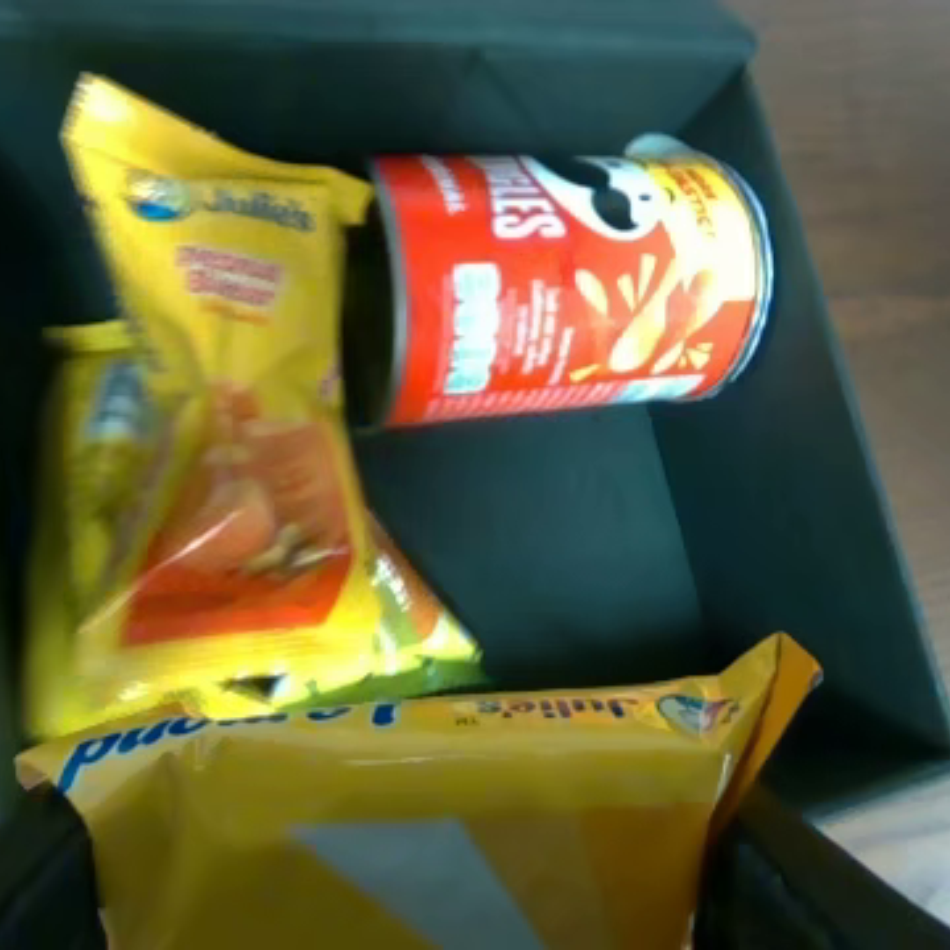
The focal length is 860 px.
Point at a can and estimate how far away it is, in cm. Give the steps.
Location: (579, 265)
Endpoints: (555, 160), (562, 408)
Size in pixels = sqrt((562 - 555)^2 + (408 - 160)^2) = 248 px
Real size: about 6.0 cm
Depth = focal length * real size / size in pixels = 860 * 6.0 / 248 = 20.8 cm
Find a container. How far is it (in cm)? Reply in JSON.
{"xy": [632, 537], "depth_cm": 26.3}
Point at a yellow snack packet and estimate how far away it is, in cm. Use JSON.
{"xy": [497, 819], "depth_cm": 7.4}
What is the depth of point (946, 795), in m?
0.28
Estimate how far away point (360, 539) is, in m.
0.18
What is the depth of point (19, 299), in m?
0.21
